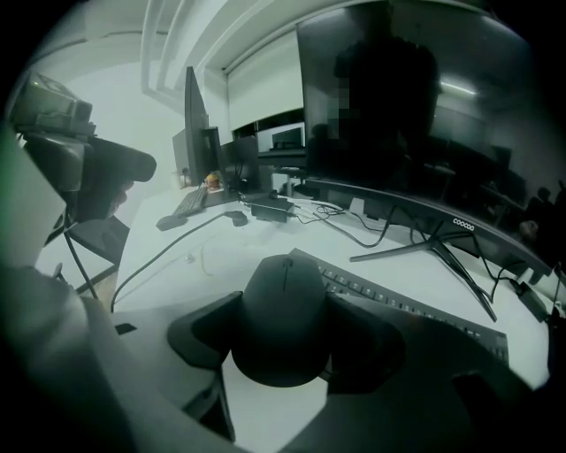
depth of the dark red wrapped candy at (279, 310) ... not in view
lens-to-spot at (220, 313) distance ... 7.8cm
straight-line distance the spot at (278, 232) to the spot at (254, 300) ... 22.7cm
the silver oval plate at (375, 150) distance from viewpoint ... no silver oval plate in this image
pixel of the black mouse ... (281, 341)
